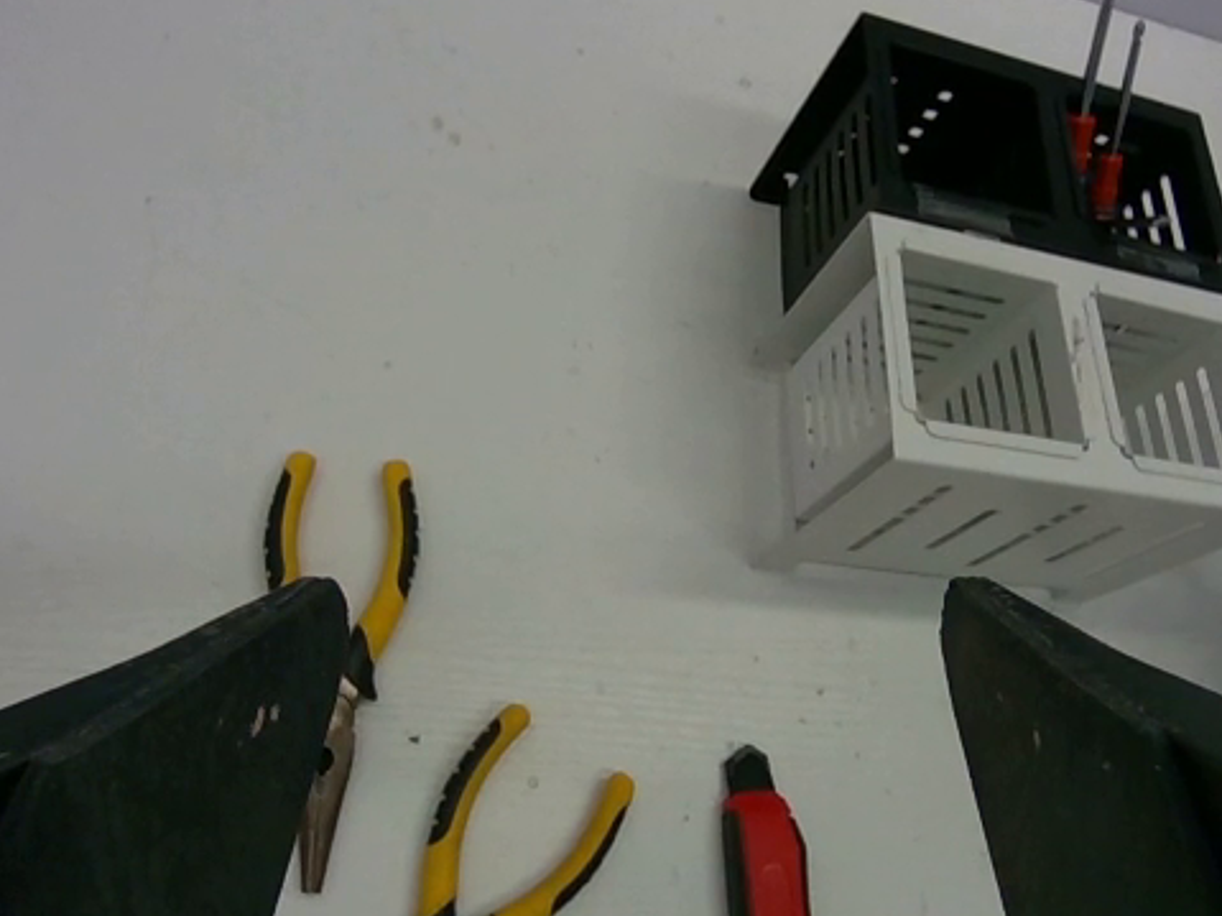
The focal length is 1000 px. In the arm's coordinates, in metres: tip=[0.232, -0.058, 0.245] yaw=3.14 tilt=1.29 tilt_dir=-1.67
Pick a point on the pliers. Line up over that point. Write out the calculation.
Pliers: at (442, 876)
Going straight down, the gripper lands at: (452, 779)
Offset right in the image ≈ -0.001 m
Offset up in the image ≈ -0.035 m
Image right, in the arm's axes = (cos(yaw), sin(yaw)) = (cos(3.14), sin(3.14)) = (-1.000, 0.002)
Image up, in the arm's axes = (-sin(yaw), cos(yaw)) = (-0.002, -1.000)
Move = offset right · image right + offset up · image up = -0.001 · (-1.000, 0.002) + (-0.035) · (-0.002, -1.000) = (0.001, 0.035) m
Target = tip + move = (0.232, -0.058) + (0.001, 0.035) = (0.233, -0.023) m
Length of the move = √(0.001² + 0.035²) = 0.035 m
Lined up to begin with (within 0.02 m)? 0.035 ≥ 0.02, so no
